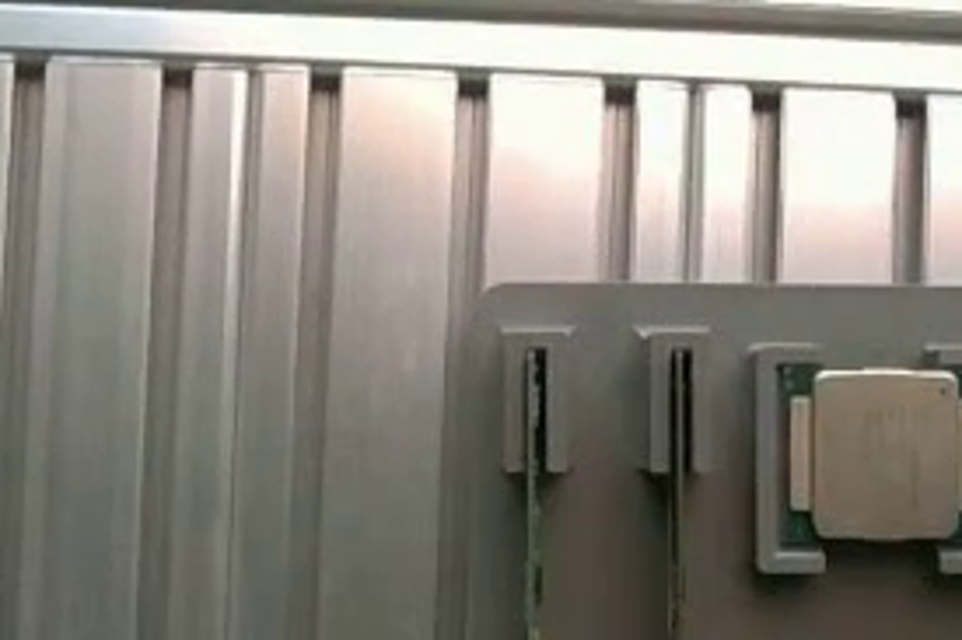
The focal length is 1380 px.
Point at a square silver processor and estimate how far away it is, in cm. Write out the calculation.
Position in the image: (886, 424)
Edge pixels: (886, 372), (886, 540)
Size in the image = 540 - 372 = 168 px
True size ≈ 4.3 cm
Distance from the camera = focal length × true size / size in the image = 1380 × 4.3 / 168 = 35.3 cm
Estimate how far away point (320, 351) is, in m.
0.370
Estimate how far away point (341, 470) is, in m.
0.368
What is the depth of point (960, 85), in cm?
37.7
